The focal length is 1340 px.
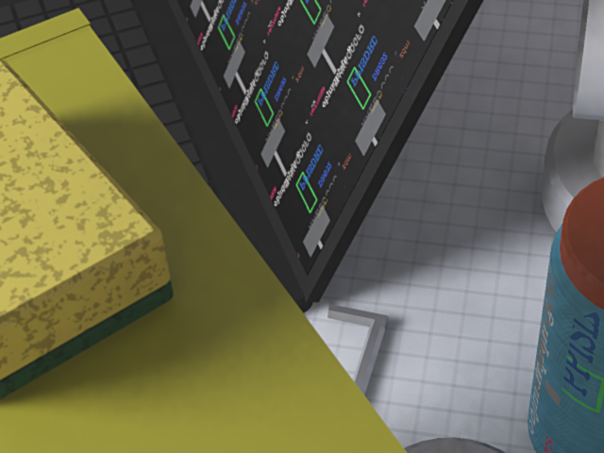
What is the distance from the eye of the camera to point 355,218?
26.57 inches

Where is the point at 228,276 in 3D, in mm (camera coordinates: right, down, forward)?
(-19, 13, 355)

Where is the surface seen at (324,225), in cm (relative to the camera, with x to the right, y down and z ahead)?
(1.2, -0.1, 69.5)

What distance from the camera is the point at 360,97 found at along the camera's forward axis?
66.9 centimetres

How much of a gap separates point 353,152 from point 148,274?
346mm

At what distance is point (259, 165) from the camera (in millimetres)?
760

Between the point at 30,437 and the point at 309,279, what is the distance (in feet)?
1.281

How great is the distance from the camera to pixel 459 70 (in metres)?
0.840

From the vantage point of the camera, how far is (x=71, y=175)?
0.345 meters

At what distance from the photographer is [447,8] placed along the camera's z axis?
60.7 centimetres

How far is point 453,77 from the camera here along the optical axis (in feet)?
2.743

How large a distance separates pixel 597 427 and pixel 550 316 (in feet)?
0.186

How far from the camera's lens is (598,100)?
0.651 metres

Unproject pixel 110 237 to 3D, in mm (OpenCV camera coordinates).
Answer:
(-47, 3, 330)

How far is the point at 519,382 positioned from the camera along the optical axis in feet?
2.238

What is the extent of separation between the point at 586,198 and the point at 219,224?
0.241m

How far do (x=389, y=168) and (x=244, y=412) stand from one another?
34.4 centimetres

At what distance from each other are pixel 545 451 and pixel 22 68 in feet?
1.105
